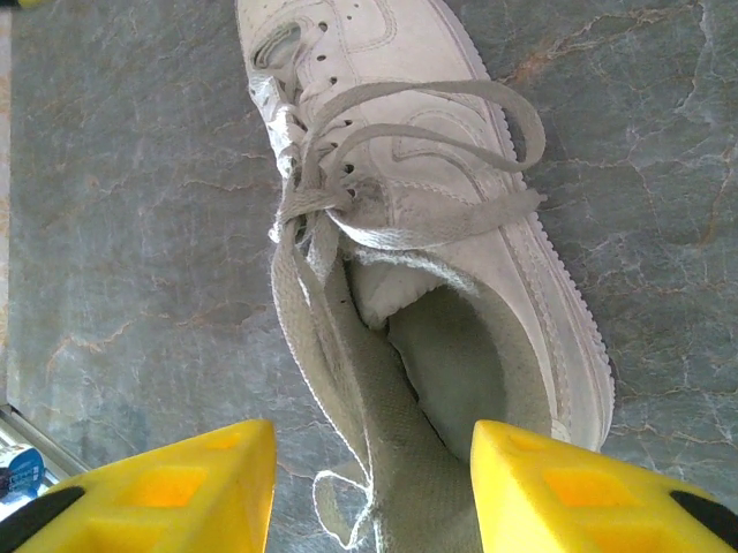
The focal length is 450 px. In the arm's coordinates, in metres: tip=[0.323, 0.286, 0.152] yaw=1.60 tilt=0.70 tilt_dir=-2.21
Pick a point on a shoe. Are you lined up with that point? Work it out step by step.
Shoe: pixel (404, 92)
Going straight down, the gripper lands at: (537, 339)
Gap right in the picture ~ -0.037 m
Gap up in the picture ~ 0.101 m
Picture right, in the arm's axes = (cos(yaw), sin(yaw)) = (cos(1.60), sin(1.60)) = (-0.029, 1.000)
Picture up, in the arm's axes = (-sin(yaw), cos(yaw)) = (-1.000, -0.029)
Move = gap right * picture right + gap up * picture up = -0.037 * (-0.029, 1.000) + 0.101 * (-1.000, -0.029) = (-0.100, -0.040) m
Goal = tip + move = (0.323, 0.286) + (-0.100, -0.040) = (0.223, 0.246) m
Length of the move = sqrt((-0.100)**2 + (-0.040)**2) = 0.108 m
Lined up (within 0.02 m)? 0.108 >= 0.02, so no
